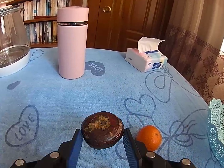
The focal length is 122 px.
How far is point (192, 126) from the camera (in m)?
0.21
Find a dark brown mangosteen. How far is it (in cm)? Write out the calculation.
Pixel: (102, 129)
Opposite edges: (83, 136), (122, 123)
Span in pixels = sqrt((122 - 83)**2 + (136 - 123)**2) = 41 px
Real span ~ 4.0 cm
Distance = focal length * real span / span in pixels = 122 * 4.0 / 41 = 11.9 cm
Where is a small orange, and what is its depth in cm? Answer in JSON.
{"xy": [149, 137], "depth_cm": 14.9}
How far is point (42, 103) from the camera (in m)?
0.20
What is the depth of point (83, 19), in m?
0.19
